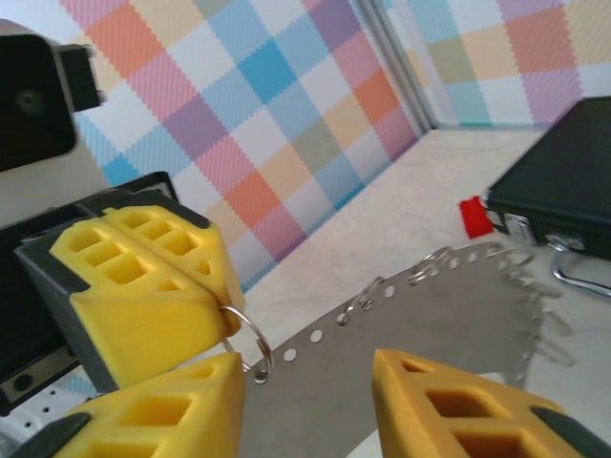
In three-dimensional space, how far apart are the spot at column 326, row 296 and the spot at column 199, row 109? Use a full sentence. -> The vector from the spot at column 326, row 296 to the spot at column 199, row 109 has a length of 0.403 meters.
In three-dimensional space, how far apart are the spot at column 43, row 174 and the spot at column 30, row 77? Use a full sentence. -> The vector from the spot at column 43, row 174 to the spot at column 30, row 77 has a length of 0.035 meters.
In three-dimensional space, how far apart are the spot at column 463, row 35 and the spot at column 364, row 199? Use a full sentence. -> The vector from the spot at column 463, row 35 to the spot at column 364, row 199 has a length of 0.331 meters.
What distance separates the spot at column 563, row 93 from the camera? Use a full sentence. -> Measured from the camera, the spot at column 563, row 93 is 0.558 meters away.
